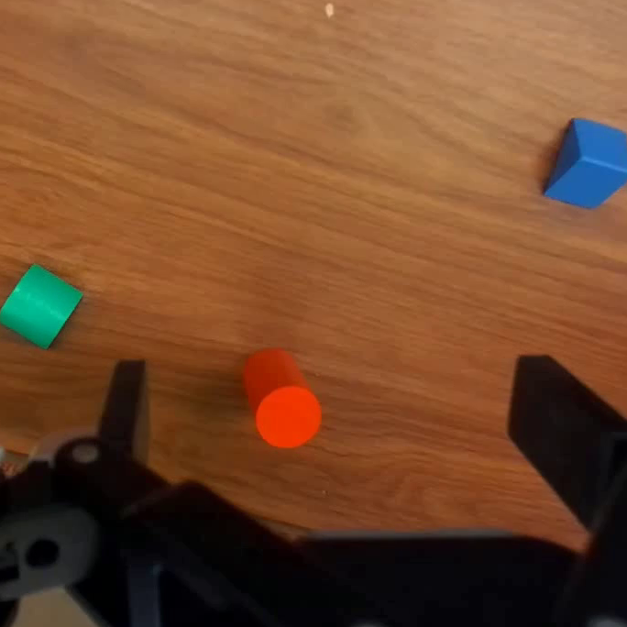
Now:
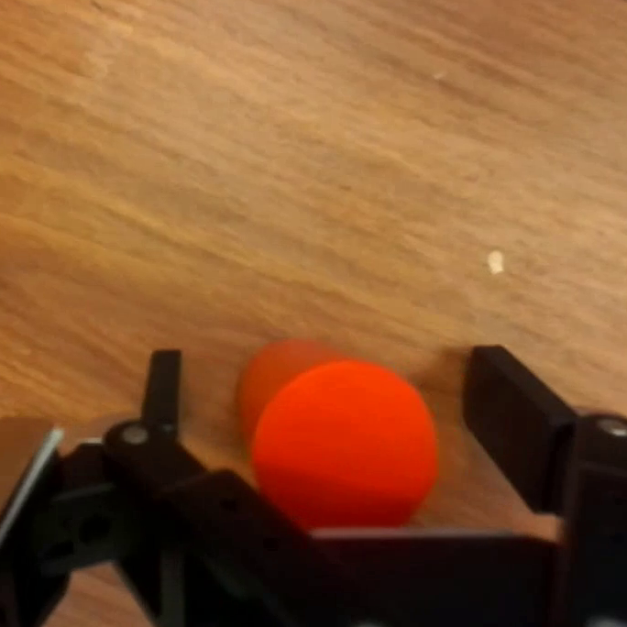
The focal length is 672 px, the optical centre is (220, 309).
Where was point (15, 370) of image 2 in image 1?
[99, 109]
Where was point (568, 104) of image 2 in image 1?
out of view
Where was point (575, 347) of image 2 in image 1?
[391, 62]
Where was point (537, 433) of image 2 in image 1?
on the gripper
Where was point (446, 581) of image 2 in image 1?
on the gripper
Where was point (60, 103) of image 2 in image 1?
out of view
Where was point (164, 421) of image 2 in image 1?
on the gripper
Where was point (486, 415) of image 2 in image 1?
on the gripper
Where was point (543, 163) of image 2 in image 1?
out of view
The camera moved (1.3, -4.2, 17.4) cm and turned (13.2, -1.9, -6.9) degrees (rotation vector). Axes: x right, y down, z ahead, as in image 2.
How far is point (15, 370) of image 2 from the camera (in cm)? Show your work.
Match in image 1: (99, 109)
Lens distortion: small
Without the rotation = (99, 109) rotated by (-13.2, 1.9, 6.9) degrees = (141, 259)
Shift in x = 141 - 15 = 126 px
Pixels from centre = 141 - 220 = -79 px
Depth = (focal length × move right - pixels from centre × move ahead) / shift = (672 × 1.3 - (-79) × 17.4) / 126 = (873.6 - (-1374.6)) / 126 = 2248.2 / 126 = 17.8 cm
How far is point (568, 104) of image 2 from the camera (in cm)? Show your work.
Match in image 1: out of view, so can't triangulate
Estimated depth ≈ 17.7 cm
